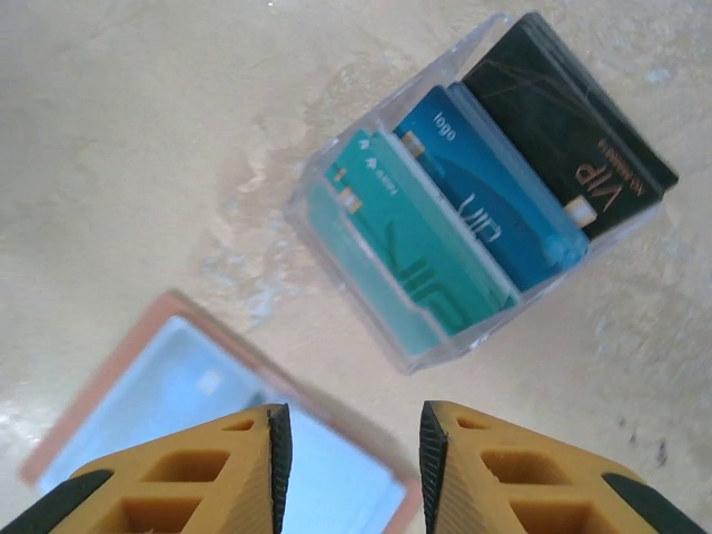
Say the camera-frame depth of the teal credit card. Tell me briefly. Somewhere near 185 millimetres.
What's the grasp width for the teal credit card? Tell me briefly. It measures about 89 millimetres.
